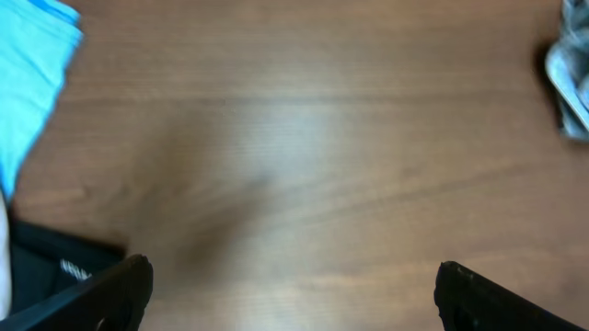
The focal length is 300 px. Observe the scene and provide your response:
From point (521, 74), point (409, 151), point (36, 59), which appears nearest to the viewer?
point (36, 59)

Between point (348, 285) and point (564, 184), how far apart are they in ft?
1.111

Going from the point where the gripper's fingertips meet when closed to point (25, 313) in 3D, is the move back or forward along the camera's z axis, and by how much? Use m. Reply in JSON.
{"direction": "back", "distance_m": 0.037}

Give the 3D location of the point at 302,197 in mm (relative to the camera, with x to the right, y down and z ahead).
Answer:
(8, 36, 344)

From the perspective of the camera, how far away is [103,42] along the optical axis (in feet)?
0.988

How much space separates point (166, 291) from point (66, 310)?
0.293m

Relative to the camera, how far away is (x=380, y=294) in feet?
1.200

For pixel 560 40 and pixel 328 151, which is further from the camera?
pixel 560 40

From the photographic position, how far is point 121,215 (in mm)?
309

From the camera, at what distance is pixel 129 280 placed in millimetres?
83

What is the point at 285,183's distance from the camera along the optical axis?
34.0 centimetres

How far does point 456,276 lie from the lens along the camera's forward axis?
0.084 meters

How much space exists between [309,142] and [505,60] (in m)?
0.288

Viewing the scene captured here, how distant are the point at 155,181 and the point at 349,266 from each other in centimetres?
24.0

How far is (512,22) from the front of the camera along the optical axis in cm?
39.0

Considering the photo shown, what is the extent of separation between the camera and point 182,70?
1.037ft

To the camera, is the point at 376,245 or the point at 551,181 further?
the point at 551,181

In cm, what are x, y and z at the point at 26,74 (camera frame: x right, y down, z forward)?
(-25.8, -8.7, 28.3)

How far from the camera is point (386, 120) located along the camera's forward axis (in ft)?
1.184

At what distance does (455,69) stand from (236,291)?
0.377 metres

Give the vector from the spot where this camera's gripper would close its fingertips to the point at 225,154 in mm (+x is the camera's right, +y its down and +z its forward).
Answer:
(-75, -46, 232)

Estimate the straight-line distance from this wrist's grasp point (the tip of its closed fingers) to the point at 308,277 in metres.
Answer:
0.271

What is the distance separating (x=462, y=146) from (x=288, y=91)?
0.768 feet

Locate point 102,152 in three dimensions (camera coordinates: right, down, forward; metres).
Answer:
(-0.198, -0.014, 0.304)

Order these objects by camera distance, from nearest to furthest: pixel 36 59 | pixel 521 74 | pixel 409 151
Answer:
pixel 36 59 < pixel 409 151 < pixel 521 74

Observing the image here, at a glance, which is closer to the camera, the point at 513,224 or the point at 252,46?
the point at 252,46

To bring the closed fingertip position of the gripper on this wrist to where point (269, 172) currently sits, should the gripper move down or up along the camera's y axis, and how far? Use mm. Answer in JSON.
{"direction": "up", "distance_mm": 27}
